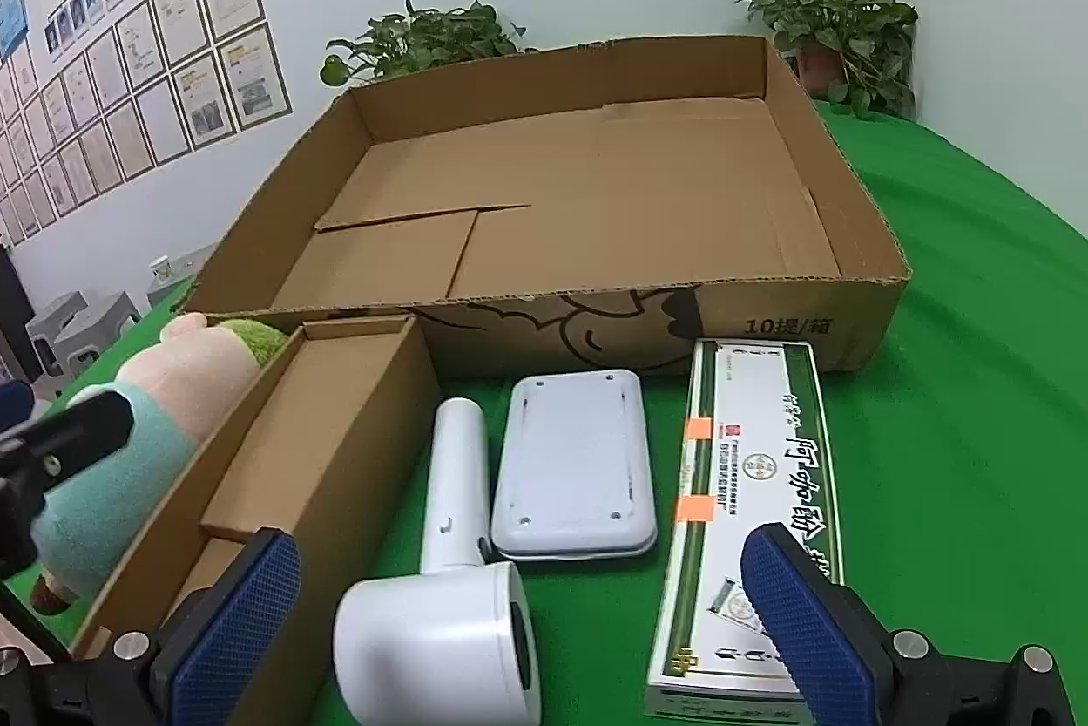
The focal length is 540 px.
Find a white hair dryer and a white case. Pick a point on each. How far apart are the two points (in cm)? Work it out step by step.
White hair dryer: at (432, 651), depth ~ 15.0 cm
White case: at (572, 470), depth ~ 23.7 cm
Gap in the image plane ~ 6.7 cm
Depth gap = 23.7 - 15.0 = 8.7 cm
Distance = sqrt(gap in the image plane**2 + depth gap**2) = sqrt(6.7**2 + 8.7**2) = 11.0 cm
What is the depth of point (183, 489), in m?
0.216
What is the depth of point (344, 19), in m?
1.235
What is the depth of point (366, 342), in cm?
30.2
